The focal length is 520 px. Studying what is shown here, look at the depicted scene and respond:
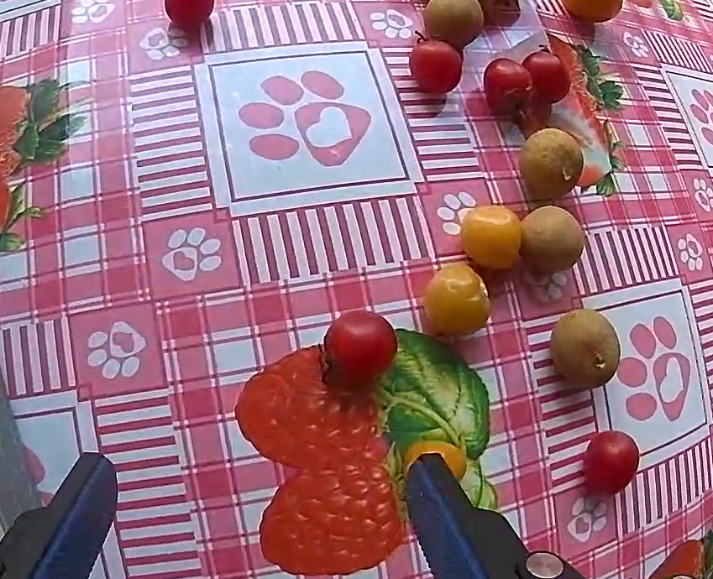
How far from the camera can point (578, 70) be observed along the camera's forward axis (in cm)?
22.9

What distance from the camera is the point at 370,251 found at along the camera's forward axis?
0.180m

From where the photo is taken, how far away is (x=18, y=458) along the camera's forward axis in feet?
0.414

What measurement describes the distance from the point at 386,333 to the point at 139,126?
116mm

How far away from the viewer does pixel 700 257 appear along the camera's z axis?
0.721ft

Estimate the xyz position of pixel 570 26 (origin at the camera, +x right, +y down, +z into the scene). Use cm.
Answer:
(12.1, -14.1, 23.9)

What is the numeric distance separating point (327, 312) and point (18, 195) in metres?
0.121

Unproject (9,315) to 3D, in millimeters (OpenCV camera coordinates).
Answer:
(-116, 8, 147)

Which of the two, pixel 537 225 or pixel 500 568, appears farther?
pixel 537 225

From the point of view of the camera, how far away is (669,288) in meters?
0.208

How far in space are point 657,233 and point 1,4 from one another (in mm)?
324

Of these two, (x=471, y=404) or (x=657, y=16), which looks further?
(x=657, y=16)

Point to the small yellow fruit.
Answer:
(455, 457)

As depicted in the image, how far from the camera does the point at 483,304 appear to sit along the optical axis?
16.4 centimetres

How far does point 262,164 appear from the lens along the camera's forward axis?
0.180m

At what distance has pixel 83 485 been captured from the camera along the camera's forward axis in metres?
0.084

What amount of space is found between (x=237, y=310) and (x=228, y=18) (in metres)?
0.126

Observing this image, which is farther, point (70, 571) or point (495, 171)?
point (495, 171)
